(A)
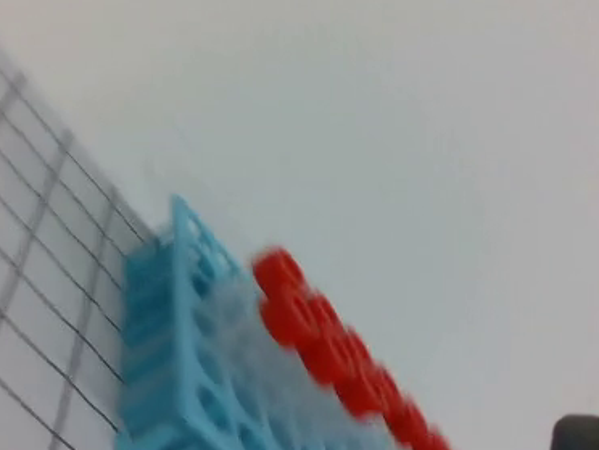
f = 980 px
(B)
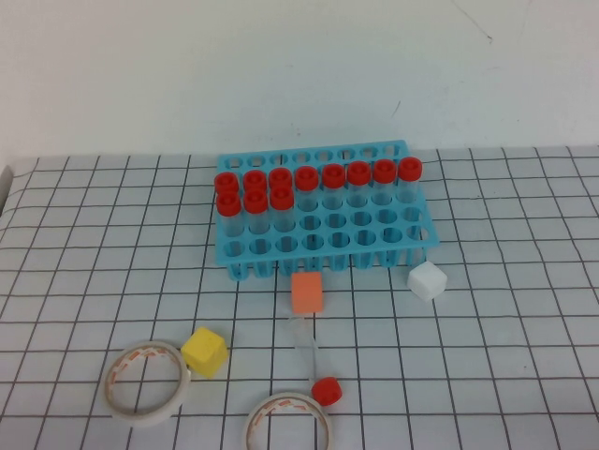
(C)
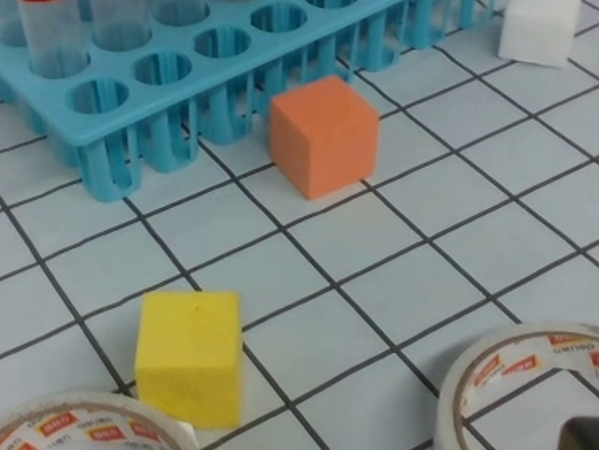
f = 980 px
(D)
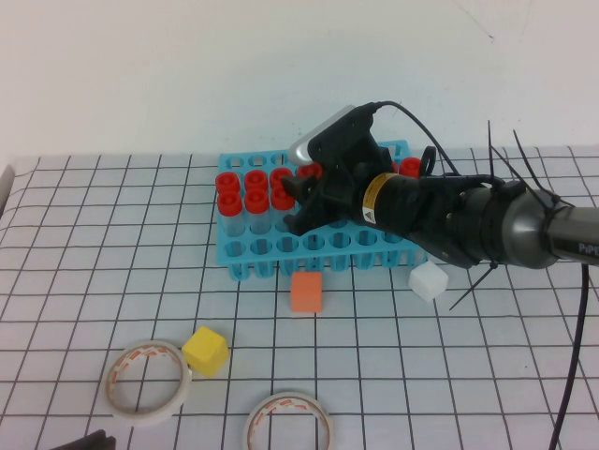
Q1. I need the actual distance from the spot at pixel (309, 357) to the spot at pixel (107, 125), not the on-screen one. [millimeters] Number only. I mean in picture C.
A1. 124

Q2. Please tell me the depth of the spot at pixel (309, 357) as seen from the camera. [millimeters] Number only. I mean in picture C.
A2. 366

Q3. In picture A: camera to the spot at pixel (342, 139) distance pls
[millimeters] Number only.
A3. 645

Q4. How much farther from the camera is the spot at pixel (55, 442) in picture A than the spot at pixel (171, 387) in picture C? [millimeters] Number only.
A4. 86

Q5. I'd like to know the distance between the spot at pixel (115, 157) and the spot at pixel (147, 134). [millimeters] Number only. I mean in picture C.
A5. 19

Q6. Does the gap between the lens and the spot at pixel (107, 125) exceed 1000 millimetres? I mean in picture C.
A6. No.

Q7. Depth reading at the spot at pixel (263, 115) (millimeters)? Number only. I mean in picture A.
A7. 633

